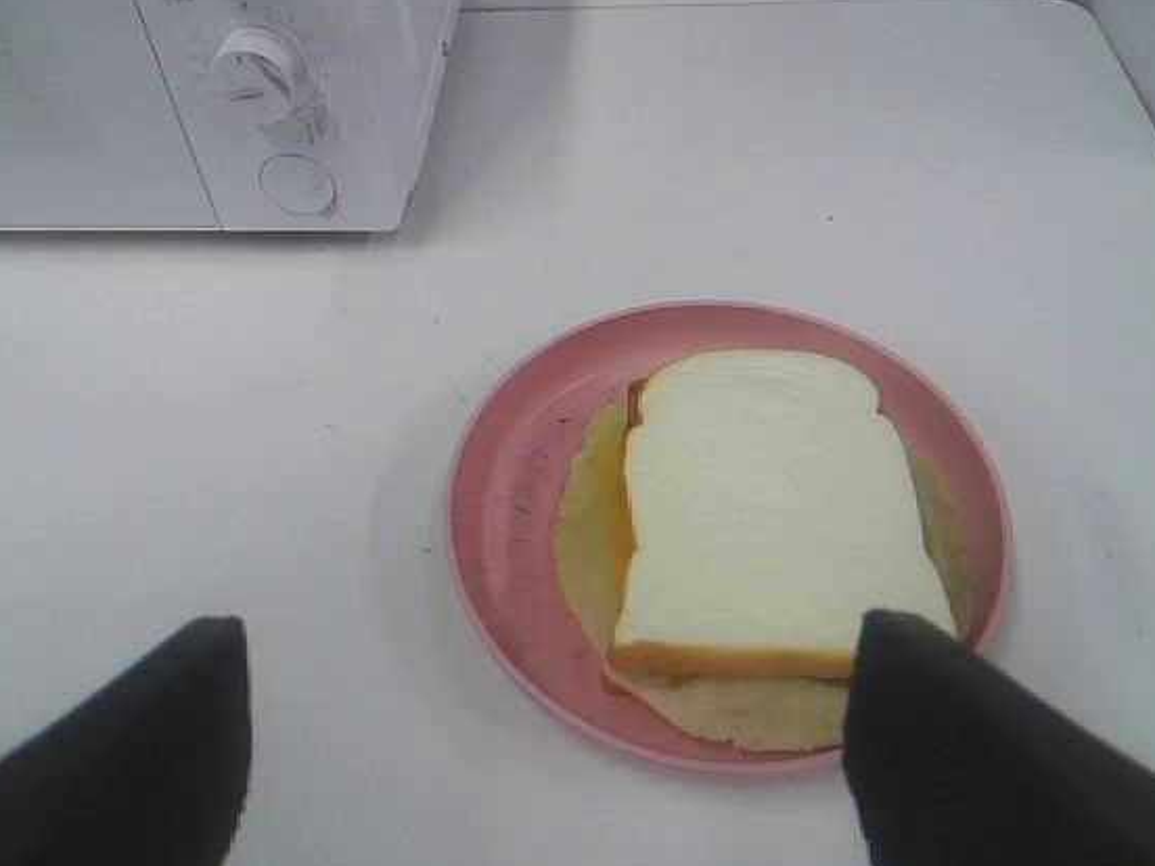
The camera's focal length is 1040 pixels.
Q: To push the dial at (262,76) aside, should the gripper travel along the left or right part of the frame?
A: left
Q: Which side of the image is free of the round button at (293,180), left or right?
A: right
